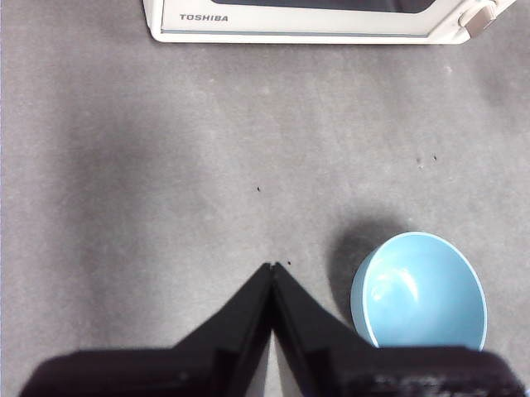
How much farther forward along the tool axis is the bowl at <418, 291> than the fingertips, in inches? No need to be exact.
Around 8 in.

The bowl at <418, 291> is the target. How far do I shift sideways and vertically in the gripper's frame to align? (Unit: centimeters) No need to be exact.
Right by 14 cm, then down by 14 cm.

